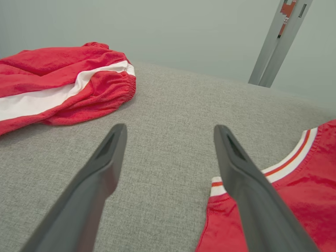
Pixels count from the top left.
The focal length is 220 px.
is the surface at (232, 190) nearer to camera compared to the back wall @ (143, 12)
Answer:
Yes
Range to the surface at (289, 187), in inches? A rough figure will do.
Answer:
Its depth is about 8 inches.
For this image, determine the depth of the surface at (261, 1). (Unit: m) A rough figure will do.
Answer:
0.58 metres from the camera.
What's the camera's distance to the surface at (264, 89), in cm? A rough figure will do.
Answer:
Close to 41 centimetres.
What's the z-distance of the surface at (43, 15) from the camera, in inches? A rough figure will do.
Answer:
Looks like 27 inches.
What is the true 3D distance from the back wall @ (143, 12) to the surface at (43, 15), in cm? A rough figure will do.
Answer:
Just about 35 centimetres.
